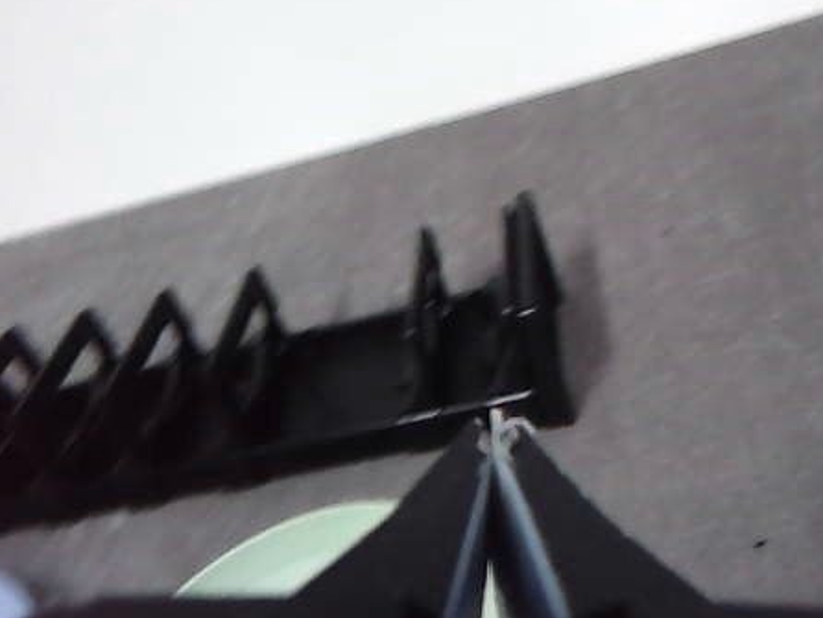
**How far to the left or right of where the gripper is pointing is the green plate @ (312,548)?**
0.090 meters left

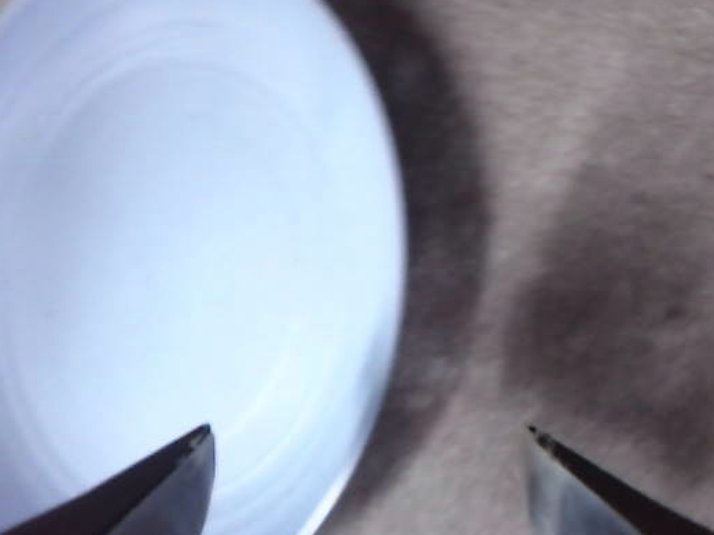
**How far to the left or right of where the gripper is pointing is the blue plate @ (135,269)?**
0.081 meters left

